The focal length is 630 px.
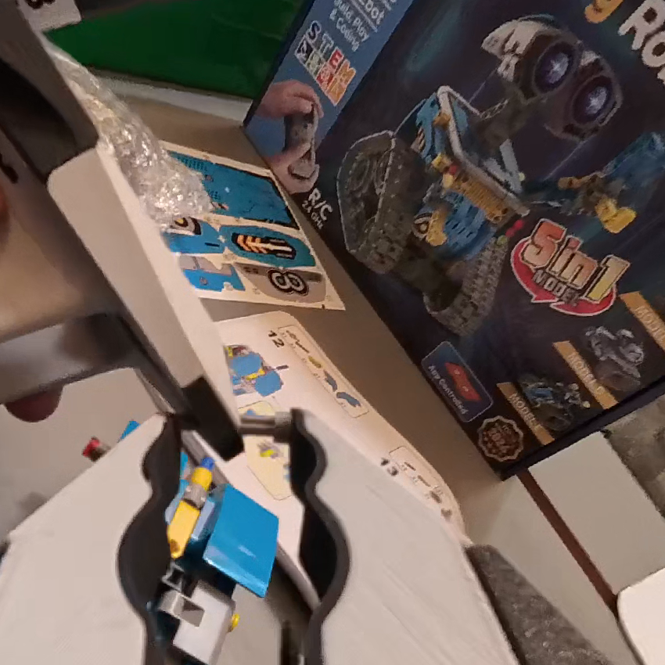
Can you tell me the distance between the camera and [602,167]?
376mm

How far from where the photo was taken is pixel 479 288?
1.388 ft

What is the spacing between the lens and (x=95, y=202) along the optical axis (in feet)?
0.43

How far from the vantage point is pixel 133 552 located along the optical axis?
8.7 centimetres

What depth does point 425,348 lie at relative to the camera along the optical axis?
1.486ft
